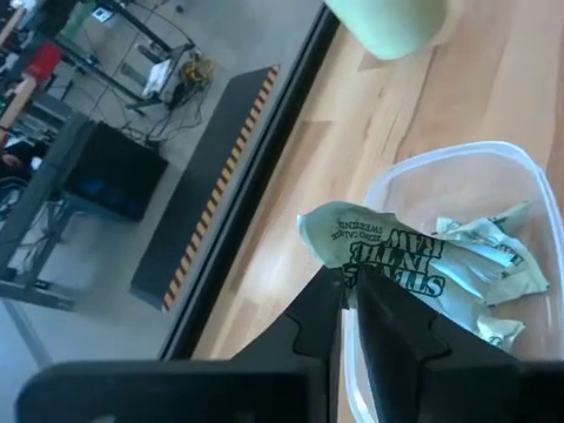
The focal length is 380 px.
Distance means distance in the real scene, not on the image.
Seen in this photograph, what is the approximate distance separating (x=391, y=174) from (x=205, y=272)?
18.3 centimetres

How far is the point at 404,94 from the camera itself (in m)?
0.296

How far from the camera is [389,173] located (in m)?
0.272

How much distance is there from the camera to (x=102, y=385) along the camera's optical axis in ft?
0.120

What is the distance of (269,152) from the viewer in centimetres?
36.6

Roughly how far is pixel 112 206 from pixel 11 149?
2.651 feet

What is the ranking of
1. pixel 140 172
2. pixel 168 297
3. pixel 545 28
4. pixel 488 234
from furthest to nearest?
pixel 140 172, pixel 168 297, pixel 545 28, pixel 488 234

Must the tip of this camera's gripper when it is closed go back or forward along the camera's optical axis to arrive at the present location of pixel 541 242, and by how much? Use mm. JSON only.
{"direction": "forward", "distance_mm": 77}

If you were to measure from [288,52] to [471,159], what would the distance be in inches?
86.31

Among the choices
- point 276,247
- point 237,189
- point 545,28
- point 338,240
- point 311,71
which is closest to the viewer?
point 338,240

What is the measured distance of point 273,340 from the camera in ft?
0.212

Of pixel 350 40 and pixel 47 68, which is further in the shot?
pixel 47 68

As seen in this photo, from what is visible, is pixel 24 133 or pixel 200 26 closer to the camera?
pixel 24 133

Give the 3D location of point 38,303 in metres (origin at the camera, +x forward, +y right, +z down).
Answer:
(2.754, -1.674, 0.638)

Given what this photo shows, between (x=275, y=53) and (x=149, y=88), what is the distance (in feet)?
4.098

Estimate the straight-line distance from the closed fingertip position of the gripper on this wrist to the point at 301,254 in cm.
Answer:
18.8

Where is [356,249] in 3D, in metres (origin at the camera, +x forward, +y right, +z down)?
(0.105, 0.021, 0.011)

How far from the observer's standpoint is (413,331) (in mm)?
65

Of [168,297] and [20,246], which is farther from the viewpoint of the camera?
[20,246]

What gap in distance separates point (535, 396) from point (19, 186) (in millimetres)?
3020

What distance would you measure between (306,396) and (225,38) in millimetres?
3282

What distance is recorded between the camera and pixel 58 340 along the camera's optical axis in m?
2.560

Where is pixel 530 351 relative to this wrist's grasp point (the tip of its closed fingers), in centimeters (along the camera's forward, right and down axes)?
(5.9, 9.7, 4.6)

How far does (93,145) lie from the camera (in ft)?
7.676

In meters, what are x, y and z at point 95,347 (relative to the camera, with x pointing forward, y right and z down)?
(2.211, -1.038, 0.762)

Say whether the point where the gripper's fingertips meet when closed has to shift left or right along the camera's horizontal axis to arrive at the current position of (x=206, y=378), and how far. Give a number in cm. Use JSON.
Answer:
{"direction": "left", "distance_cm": 2.7}

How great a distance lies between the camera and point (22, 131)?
2.604m
